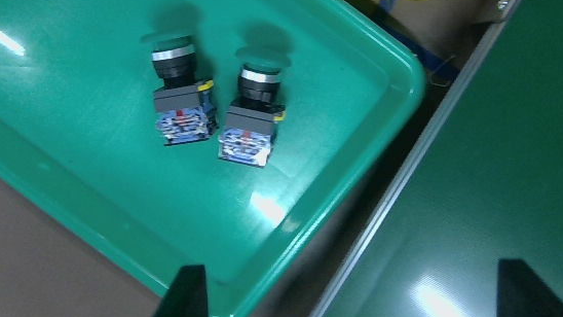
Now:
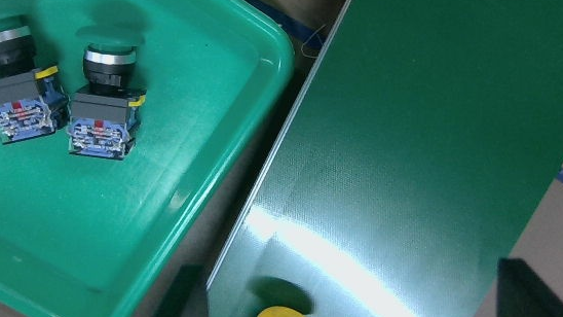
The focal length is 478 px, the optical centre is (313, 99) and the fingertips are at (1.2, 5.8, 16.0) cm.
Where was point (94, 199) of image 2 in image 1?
[228, 200]
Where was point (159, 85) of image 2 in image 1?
[297, 103]
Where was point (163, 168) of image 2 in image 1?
[291, 178]
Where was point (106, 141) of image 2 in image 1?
[251, 150]
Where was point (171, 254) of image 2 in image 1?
[293, 259]
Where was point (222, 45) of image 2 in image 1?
[356, 70]
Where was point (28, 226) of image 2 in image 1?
[171, 220]
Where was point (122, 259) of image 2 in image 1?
[247, 258]
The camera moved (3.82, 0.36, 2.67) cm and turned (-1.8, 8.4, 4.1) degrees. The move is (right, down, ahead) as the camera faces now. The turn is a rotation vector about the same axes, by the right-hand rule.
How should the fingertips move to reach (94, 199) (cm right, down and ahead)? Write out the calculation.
Match in image 1: (228, 200)
Lens distortion: small
With the camera's turn undone = (228, 200) rotated by (1.8, -8.4, -4.1) degrees = (161, 196)
Disparity in x = 161 - 94 = 67 px
Pixels from centre = 161 - 313 = -152 px
Depth = (focal length · move right - pixels from centre · move ahead) / disparity = (478 · 3.82 - (-152) · 2.67) / 67 = (1825.96 - (-405.84)) / 67 = 2231.8 / 67 = 33.3 cm
Right of the camera = (x - centre x) · depth / focal length = (94 - 313) · 33.3 / 478 = -15.3 cm
Down from the camera = (y - centre y) · depth / focal length = (199 - 99) · 33.3 / 478 = 7.0 cm
From the fingertips = (right, down, depth) - fingertips = (-15.3, 7.0, 33.3) - (1.2, 5.8, 16.0) = (-16.5, 1.2, 17.3) cm
Between the fingers? no
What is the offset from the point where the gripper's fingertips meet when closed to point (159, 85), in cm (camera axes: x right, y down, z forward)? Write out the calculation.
Match in image 1: (297, 103)
Lens distortion: small
With the camera's turn undone = (297, 103) rotated by (1.8, -8.4, -4.1) degrees = (226, 92)
Disparity in x = 226 - 159 = 67 px
Pixels from centre = 226 - 313 = -87 px
Depth = (focal length · move right - pixels from centre · move ahead) / disparity = (478 · 3.82 - (-87) · 2.67) / 67 = (1825.96 - (-232.29)) / 67 = 2058.25 / 67 = 30.7 cm
Right of the camera = (x - centre x) · depth / focal length = (159 - 313) · 30.7 / 478 = -9.9 cm
Down from the camera = (y - centre y) · depth / focal length = (85 - 99) · 30.7 / 478 = -0.9 cm
From the fingertips = (right, down, depth) - fingertips = (-9.9, -0.9, 30.7) - (1.2, 5.8, 16.0) = (-11.1, -6.7, 14.7) cm
Between the fingers? no
